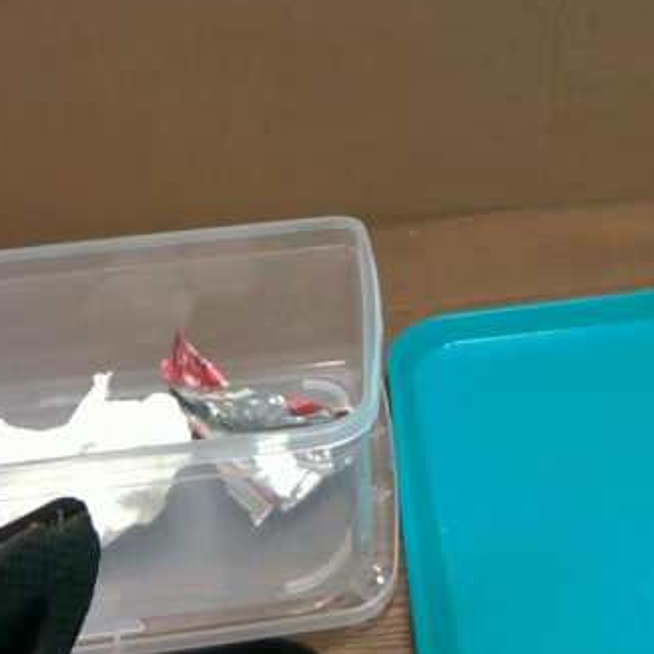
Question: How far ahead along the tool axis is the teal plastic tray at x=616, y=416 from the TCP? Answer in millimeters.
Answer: around 226mm

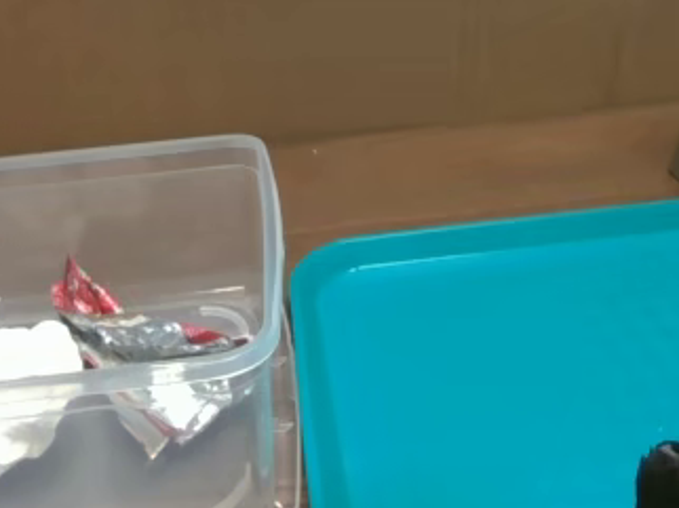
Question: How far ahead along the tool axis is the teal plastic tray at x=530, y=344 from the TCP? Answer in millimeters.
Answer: around 226mm

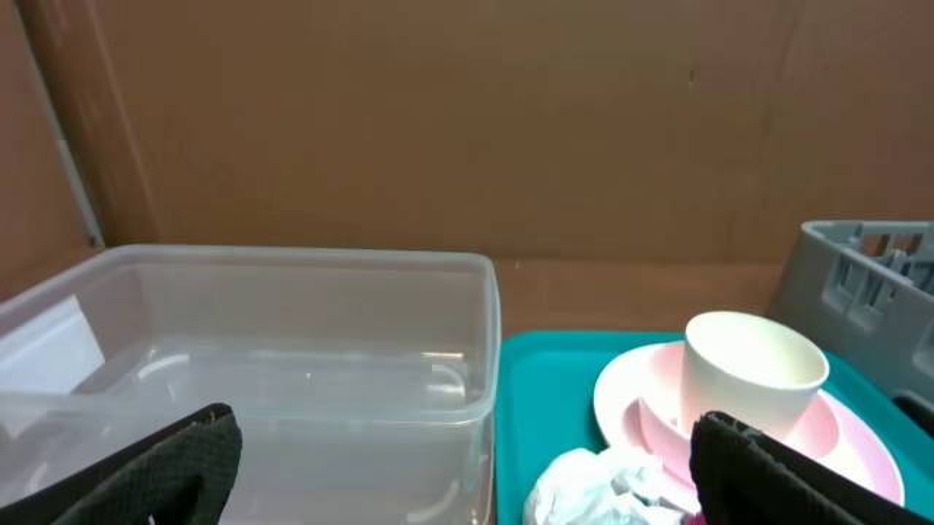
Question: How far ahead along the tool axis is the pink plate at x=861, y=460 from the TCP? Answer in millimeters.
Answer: around 143mm

